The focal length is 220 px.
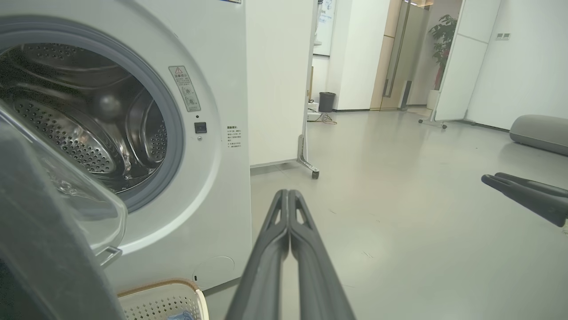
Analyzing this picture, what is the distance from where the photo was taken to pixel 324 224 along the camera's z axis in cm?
93.8

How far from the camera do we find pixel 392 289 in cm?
66.1

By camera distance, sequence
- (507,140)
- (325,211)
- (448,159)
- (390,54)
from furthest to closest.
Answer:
(390,54)
(507,140)
(448,159)
(325,211)

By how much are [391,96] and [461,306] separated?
385.1 cm

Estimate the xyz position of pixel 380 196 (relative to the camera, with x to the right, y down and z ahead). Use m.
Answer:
(0.515, 0.137, 1.172)

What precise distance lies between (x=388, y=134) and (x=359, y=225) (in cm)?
188.3

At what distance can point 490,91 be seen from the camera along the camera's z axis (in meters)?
2.978

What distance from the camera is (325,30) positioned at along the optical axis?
3.038 meters

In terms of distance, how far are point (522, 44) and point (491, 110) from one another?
0.870 m

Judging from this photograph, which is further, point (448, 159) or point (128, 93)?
point (448, 159)

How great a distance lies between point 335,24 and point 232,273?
353.3cm

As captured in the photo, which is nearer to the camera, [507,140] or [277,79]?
[277,79]

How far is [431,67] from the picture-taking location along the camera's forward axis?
4.052 m

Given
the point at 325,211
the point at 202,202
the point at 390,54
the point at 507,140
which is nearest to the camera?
the point at 202,202

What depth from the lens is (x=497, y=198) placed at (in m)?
1.223

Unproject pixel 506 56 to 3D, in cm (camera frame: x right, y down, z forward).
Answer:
(293.2, -152.0, 270.0)

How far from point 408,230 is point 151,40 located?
3.454 feet

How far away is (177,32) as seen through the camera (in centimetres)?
34.2

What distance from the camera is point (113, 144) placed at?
0.638 metres

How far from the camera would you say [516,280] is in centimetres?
69.9

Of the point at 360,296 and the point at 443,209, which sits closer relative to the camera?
the point at 360,296

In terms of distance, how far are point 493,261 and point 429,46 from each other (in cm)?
432.0

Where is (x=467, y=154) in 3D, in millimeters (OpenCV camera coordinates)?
(1677, -151, 1960)
